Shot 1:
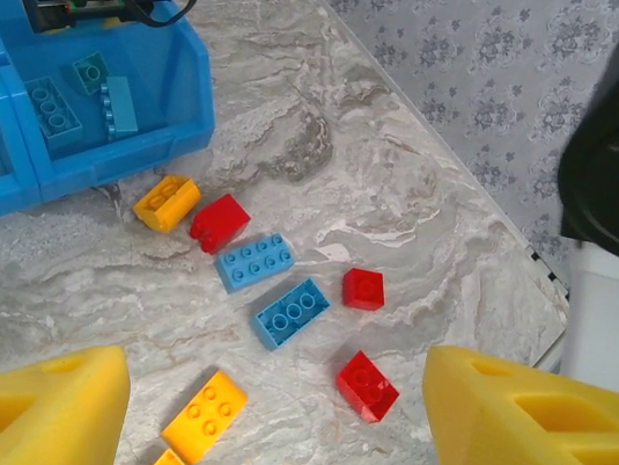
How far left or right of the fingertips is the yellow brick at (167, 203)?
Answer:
0.089 meters left
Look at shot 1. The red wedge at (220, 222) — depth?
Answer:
0.390 meters
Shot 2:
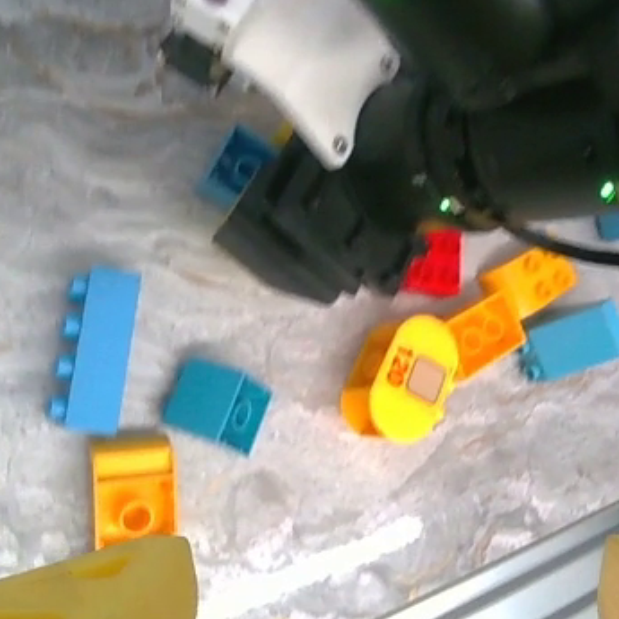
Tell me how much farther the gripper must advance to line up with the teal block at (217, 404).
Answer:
0.177 meters
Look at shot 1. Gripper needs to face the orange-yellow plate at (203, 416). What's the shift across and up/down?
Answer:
0.050 meters left and 0.207 meters down
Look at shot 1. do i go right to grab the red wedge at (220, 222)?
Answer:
no
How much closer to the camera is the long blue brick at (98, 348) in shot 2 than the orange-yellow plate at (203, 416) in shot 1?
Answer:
0.054 meters
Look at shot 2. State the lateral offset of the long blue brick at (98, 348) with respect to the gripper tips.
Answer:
0.114 meters left
